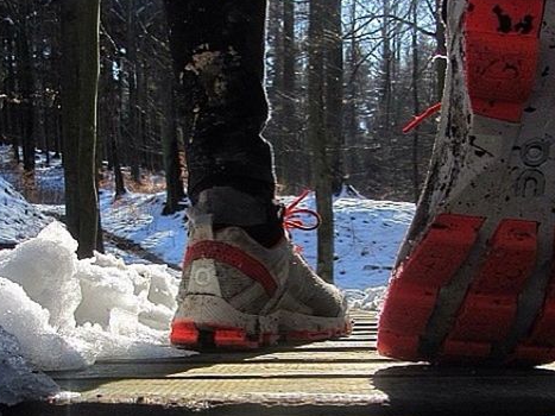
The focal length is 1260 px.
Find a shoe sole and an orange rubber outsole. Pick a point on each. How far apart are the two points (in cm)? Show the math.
Shoe sole: pixel (244, 326), depth ≈ 78.6 cm
Orange rubber outsole: pixel (506, 100), depth ≈ 61.7 cm
Offset in the image plane ≈ 18.9 cm
Depth offset = 78.6 − 61.7 = 16.9 cm
Distance = √(offset in the image plane² + depth offset²) = √(18.9² + 16.9²) = 25.4 cm
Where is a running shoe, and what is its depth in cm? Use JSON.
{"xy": [531, 120], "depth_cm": 62.6}
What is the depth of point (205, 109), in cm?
80.5
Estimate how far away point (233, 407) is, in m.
0.528
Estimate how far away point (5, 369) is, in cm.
54.4
